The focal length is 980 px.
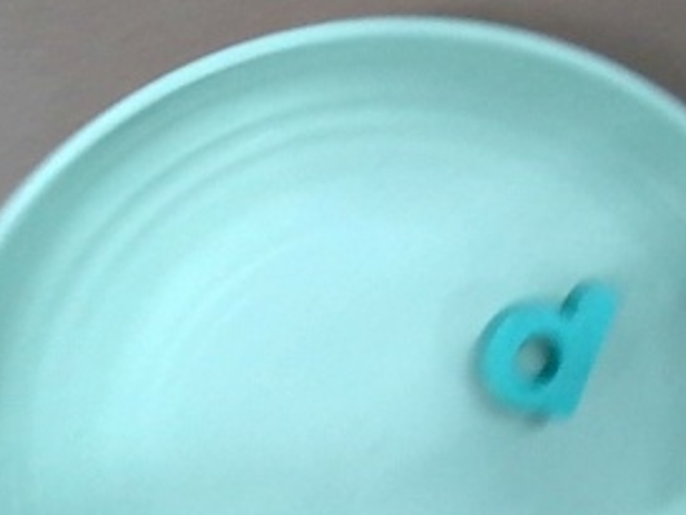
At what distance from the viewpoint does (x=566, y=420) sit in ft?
0.719

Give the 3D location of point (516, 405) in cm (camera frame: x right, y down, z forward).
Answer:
(3.9, 3.4, 21.6)

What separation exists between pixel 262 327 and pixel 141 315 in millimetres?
26

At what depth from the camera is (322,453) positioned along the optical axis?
0.220 m

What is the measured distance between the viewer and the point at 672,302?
0.213 metres

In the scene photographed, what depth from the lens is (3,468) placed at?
0.210 m

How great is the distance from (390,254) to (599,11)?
2.72 inches

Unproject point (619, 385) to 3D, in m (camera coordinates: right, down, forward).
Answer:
(0.064, 0.030, 0.218)

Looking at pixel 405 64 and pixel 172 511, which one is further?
pixel 172 511

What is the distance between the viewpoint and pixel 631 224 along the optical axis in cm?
20.9

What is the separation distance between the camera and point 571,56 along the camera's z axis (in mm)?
190

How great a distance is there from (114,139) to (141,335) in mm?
44

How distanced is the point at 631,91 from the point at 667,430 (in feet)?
0.262

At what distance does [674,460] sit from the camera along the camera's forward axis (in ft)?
0.719

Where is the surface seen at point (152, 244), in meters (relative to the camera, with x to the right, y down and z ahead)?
(-0.039, -0.002, 0.209)

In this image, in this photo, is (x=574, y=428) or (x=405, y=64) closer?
(x=405, y=64)

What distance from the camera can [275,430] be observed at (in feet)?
0.719

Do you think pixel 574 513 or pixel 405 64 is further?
pixel 574 513

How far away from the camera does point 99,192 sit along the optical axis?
0.200 meters

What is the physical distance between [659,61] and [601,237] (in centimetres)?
4.0

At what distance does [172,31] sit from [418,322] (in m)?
0.080
